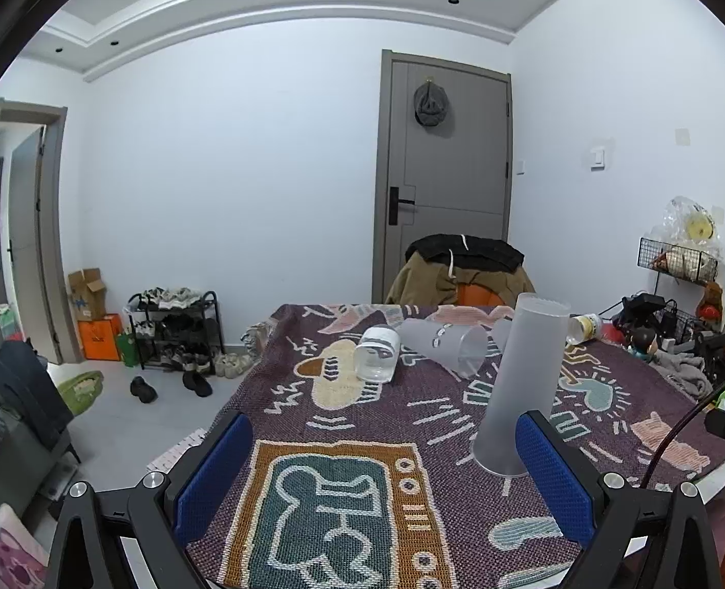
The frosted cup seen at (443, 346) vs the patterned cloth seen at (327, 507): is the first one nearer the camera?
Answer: no
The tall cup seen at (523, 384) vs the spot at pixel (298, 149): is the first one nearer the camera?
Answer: yes
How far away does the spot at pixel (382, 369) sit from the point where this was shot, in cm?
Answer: Roughly 45.6 centimetres.
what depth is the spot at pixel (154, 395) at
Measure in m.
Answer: 1.487 metres, roughly.
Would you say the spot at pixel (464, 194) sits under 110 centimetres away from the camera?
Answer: no
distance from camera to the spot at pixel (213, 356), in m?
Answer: Roughly 1.851 metres from the viewpoint.
